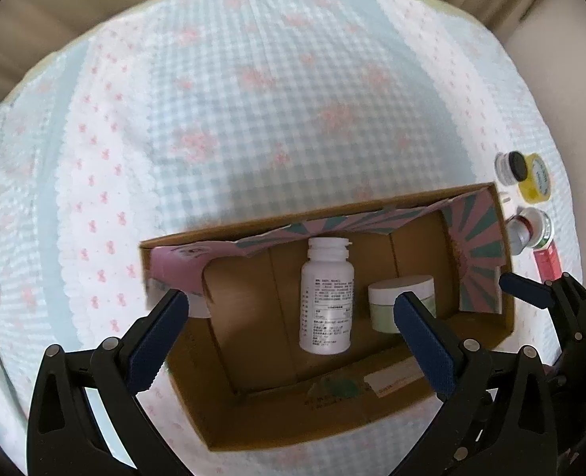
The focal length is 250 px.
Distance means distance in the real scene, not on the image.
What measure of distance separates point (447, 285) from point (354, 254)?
0.434 feet

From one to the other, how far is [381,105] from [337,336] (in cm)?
26.4

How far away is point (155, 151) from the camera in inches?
8.98

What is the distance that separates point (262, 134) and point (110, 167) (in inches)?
7.45

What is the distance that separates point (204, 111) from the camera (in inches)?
9.30

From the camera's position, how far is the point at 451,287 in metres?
0.252

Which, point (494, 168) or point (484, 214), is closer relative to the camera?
point (484, 214)

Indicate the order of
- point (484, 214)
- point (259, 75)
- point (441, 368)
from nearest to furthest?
point (441, 368), point (484, 214), point (259, 75)

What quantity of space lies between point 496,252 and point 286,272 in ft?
0.712

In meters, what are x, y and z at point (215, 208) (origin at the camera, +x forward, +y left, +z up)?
(0.229, 0.076, 0.028)

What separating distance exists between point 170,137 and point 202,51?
14.1 centimetres

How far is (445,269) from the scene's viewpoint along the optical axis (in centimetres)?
25.3

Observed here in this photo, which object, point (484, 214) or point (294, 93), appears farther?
point (294, 93)

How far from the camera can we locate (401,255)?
0.248 metres

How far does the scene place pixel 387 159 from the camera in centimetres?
24.9

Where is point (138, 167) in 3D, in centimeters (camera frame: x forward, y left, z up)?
(22.5, 17.3, 7.7)

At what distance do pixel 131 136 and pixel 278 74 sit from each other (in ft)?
0.634

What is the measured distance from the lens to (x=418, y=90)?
0.860 ft

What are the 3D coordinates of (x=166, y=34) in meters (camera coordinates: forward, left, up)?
(0.241, 0.198, 0.314)

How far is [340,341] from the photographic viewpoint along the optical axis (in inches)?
7.89

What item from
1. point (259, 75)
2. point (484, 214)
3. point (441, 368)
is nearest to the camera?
point (441, 368)

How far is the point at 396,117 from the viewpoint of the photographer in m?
0.255
